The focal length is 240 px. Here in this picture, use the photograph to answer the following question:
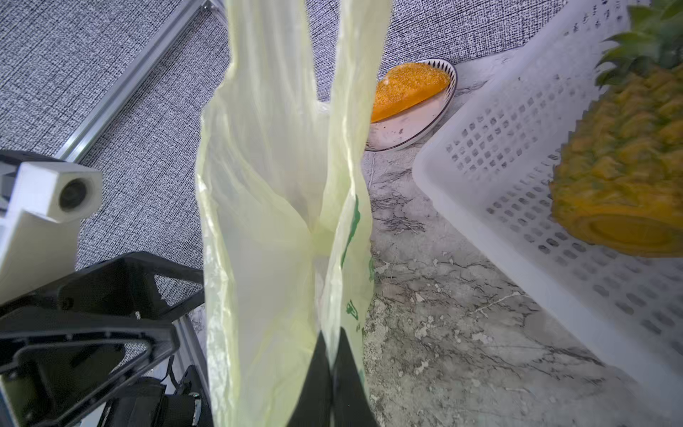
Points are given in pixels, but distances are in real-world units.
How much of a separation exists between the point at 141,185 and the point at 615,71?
0.828 metres

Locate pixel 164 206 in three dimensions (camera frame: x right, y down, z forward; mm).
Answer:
(-447, -2, 633)

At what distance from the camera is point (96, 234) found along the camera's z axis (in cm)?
55.7

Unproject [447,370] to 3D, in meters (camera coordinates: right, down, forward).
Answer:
(0.120, 0.160, 0.250)

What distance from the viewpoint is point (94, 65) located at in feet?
1.724

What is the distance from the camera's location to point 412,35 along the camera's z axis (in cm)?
49.2

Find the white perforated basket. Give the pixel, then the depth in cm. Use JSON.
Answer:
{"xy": [518, 166], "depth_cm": 29.6}

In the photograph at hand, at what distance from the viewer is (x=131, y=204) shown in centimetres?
59.1

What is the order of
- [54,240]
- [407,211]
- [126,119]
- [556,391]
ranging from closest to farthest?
[54,240]
[556,391]
[407,211]
[126,119]

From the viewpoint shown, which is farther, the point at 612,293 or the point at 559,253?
the point at 559,253

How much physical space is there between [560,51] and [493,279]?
0.231m

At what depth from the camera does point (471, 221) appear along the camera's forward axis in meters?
0.201

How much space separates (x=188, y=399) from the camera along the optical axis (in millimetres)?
440

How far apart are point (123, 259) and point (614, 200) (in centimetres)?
35.6

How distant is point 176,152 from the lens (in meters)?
0.638

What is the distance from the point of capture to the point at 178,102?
2.067 ft

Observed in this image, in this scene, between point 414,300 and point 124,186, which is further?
point 124,186

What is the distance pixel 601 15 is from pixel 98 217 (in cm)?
89.2
